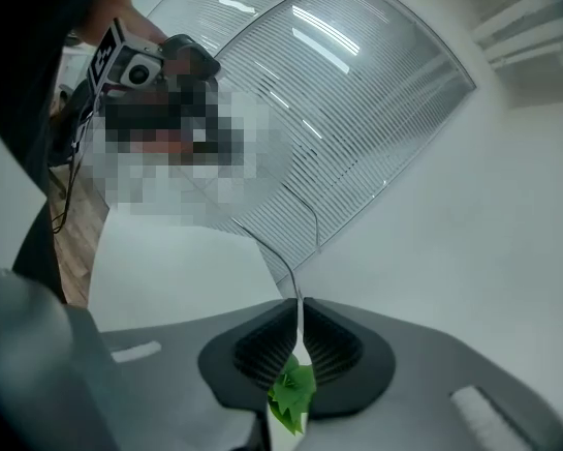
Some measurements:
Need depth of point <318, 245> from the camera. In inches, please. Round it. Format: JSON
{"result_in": 29}

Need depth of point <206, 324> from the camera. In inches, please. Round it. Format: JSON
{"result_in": 3}

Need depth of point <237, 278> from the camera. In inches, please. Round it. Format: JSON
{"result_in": 20}

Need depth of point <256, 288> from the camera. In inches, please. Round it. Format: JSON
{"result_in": 22}

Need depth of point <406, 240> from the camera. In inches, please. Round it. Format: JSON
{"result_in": 19}

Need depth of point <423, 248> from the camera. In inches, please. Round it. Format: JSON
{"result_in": 17}

